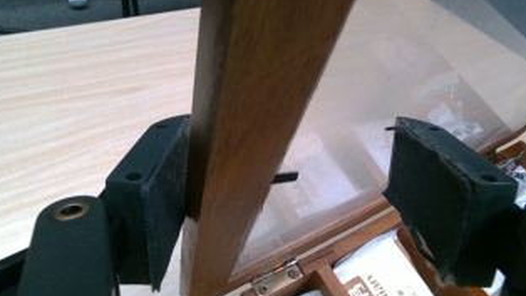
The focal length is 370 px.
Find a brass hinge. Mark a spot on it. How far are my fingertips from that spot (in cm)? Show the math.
Where the fingertips would meet: pixel (293, 149), depth ≈ 11.4 cm
Brass hinge: pixel (278, 278), depth ≈ 16.7 cm
Forward = object depth - fingertip depth = 16.7 - 11.4 = 5.3 cm
Right of the fingertips ≈ -0.2 cm
Down from the fingertips ≈ 6.3 cm
Straight-line distance = √(forward² + right² + down²) = √(5.3² + (-0.2)² + 6.3²) = 8.2 cm
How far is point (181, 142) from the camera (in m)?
0.086
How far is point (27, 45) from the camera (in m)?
0.332
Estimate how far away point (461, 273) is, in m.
0.074
